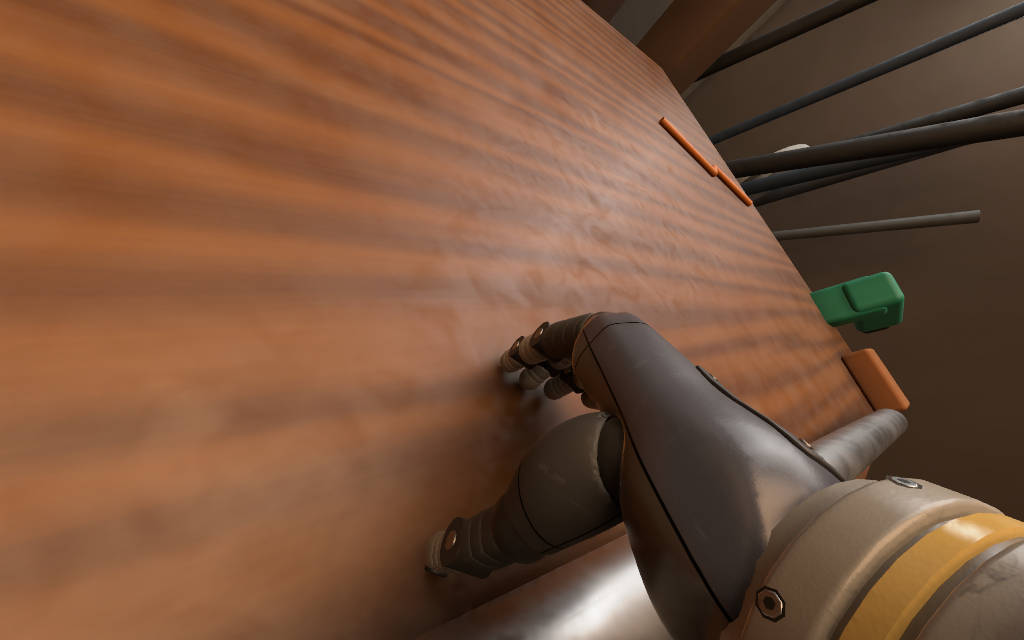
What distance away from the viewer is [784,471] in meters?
0.066

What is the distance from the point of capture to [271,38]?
0.240 meters

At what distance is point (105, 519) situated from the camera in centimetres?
11.0

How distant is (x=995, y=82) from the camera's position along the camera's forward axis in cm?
157.2

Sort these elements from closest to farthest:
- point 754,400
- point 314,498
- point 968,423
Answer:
point 314,498, point 754,400, point 968,423

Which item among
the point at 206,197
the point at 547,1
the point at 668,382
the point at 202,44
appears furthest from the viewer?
the point at 547,1

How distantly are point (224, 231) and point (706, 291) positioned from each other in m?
0.517

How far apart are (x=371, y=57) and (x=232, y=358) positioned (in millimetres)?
273

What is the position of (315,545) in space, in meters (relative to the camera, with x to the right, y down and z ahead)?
(-0.074, 0.084, 0.136)

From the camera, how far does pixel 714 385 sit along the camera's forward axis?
0.316 ft

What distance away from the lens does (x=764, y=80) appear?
7.197 ft

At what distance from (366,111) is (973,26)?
2046 mm

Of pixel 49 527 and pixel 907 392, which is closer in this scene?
pixel 49 527

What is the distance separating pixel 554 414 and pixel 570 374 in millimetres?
37

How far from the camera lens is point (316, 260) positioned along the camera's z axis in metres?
0.187

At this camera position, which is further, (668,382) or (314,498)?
(314,498)

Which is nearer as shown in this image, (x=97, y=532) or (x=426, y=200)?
(x=97, y=532)

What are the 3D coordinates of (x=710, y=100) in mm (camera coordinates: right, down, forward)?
(1328, -1468, 2423)

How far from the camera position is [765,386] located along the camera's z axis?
464 millimetres

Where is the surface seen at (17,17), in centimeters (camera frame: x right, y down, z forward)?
(-21.6, -13.2, 15.8)

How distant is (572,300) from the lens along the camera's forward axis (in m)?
0.303

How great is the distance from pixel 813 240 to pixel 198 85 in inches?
105.07

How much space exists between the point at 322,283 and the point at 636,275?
31.4 centimetres
